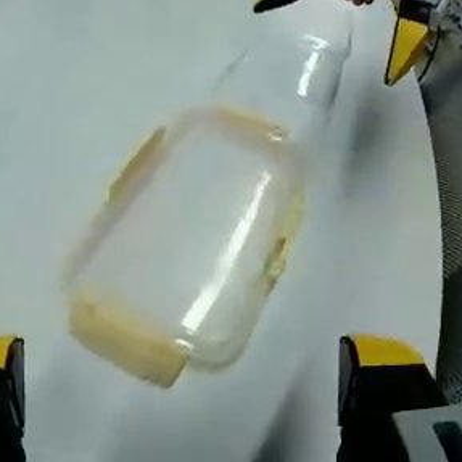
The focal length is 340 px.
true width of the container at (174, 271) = 12.3 cm.
